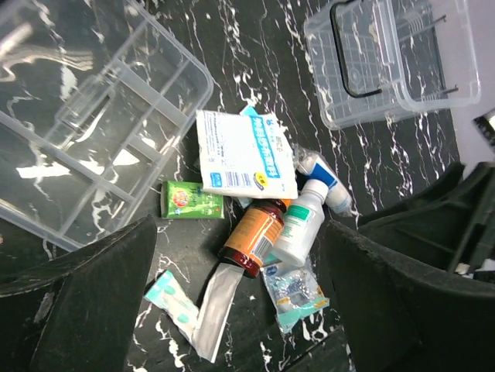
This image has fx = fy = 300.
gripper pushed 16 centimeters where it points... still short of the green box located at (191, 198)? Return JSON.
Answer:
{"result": false}
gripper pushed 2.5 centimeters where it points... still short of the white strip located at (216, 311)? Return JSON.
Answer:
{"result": false}
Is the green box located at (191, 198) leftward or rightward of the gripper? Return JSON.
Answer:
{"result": "left"}
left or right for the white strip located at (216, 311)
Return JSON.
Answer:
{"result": "left"}
